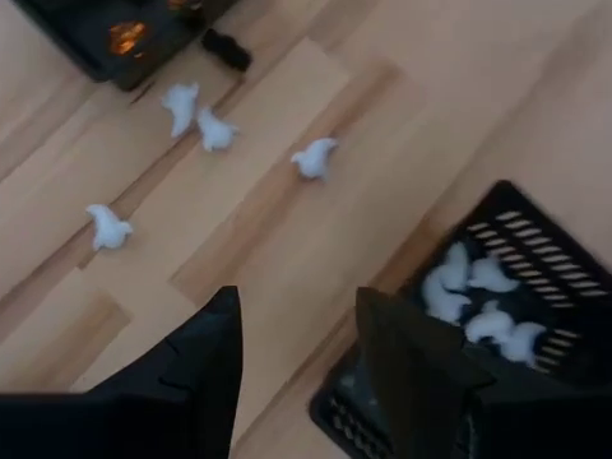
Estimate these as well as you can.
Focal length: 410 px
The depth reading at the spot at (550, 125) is 29.0 cm.
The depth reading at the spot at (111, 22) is 24.9 cm.
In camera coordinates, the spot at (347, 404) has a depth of 24.0 cm.
